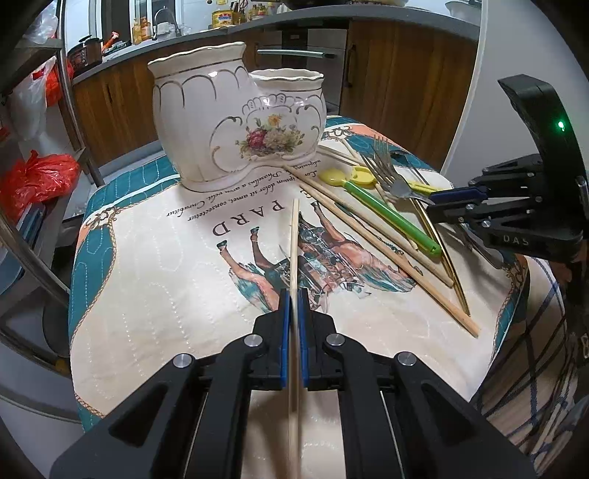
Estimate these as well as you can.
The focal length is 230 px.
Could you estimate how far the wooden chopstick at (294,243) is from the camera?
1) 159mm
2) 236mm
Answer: 1
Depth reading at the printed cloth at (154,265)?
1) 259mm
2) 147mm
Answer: 2
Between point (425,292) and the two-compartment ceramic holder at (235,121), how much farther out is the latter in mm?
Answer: 22mm.
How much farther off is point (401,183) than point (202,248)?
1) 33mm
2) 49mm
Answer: 1
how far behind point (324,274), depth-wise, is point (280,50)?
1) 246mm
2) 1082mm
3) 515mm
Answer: 3
